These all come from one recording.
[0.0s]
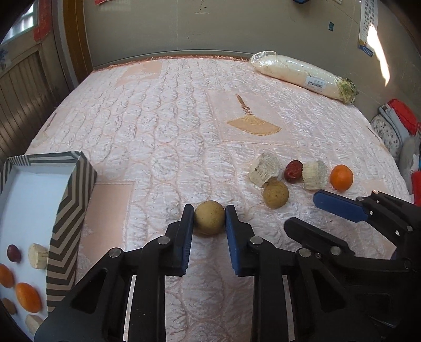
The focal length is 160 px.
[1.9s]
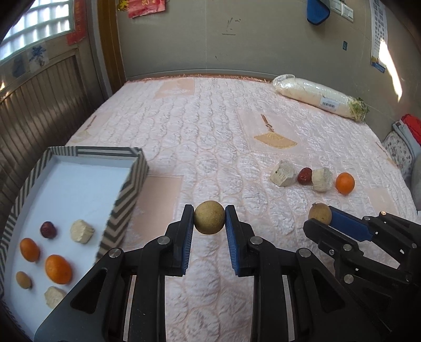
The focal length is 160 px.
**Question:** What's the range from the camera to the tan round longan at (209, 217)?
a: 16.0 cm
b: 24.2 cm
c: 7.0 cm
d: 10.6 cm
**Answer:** d

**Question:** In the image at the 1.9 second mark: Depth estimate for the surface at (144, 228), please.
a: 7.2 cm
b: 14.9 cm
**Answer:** b

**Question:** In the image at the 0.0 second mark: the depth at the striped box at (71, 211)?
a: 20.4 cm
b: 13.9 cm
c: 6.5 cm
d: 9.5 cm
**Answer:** d

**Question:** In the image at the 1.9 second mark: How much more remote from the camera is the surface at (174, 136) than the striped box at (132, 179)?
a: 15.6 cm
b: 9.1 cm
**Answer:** b

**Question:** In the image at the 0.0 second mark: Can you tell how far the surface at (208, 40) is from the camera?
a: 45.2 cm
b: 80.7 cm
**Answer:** a

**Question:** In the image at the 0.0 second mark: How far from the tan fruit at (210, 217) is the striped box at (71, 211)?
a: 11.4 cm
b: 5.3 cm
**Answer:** a

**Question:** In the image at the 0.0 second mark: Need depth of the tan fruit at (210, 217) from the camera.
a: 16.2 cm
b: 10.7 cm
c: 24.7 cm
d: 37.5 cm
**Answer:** b

